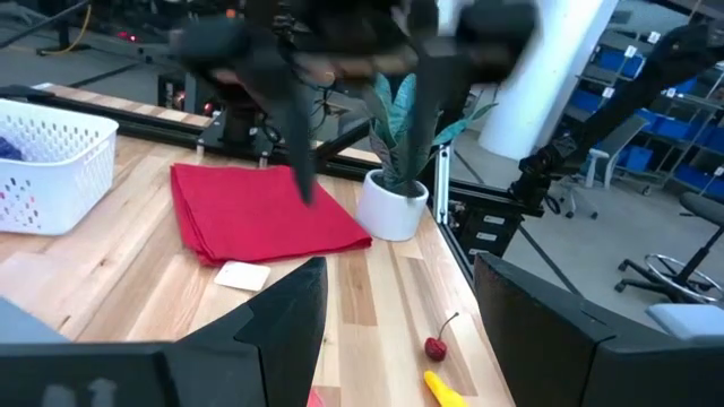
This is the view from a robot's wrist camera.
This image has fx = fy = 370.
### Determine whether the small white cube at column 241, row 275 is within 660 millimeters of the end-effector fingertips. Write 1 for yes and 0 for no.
1

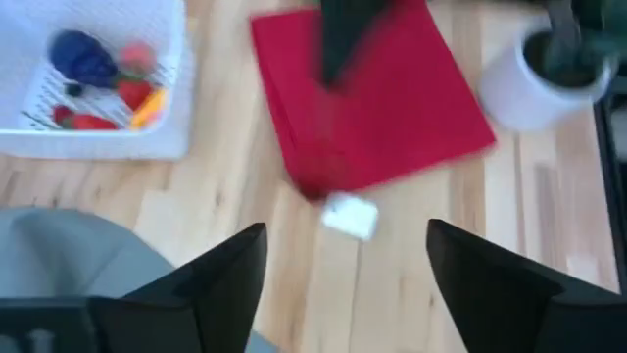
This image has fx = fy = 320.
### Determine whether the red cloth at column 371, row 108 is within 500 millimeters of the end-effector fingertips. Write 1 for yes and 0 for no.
1

